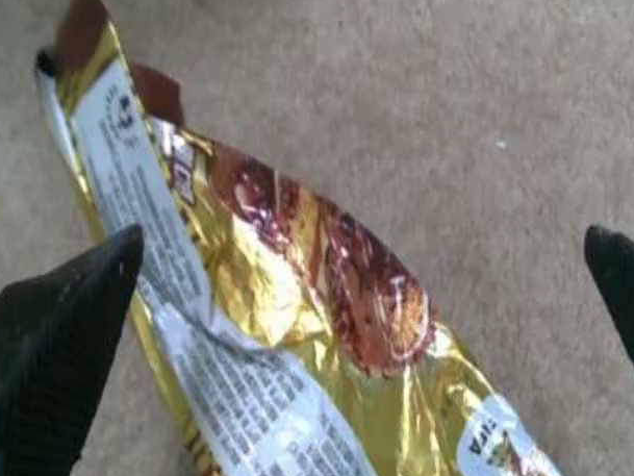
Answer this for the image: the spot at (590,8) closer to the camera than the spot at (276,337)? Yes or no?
no
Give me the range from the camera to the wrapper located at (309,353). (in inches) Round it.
6 inches
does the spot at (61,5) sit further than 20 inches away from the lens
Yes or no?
no
